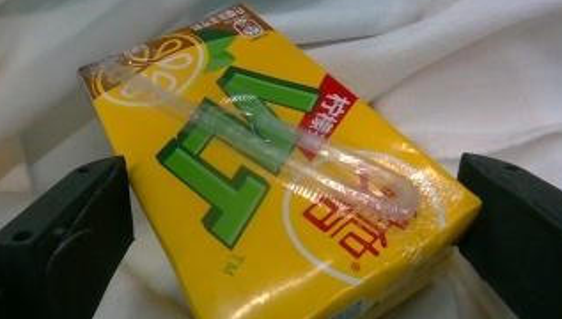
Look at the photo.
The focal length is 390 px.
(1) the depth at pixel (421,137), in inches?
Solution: About 5.1 inches from the camera.
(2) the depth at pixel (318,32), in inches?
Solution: About 6.2 inches from the camera.
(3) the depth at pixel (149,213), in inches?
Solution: About 3.1 inches from the camera.
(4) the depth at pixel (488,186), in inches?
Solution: About 3.1 inches from the camera.
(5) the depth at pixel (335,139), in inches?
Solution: About 3.9 inches from the camera.
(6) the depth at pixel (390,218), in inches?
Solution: About 3.3 inches from the camera.
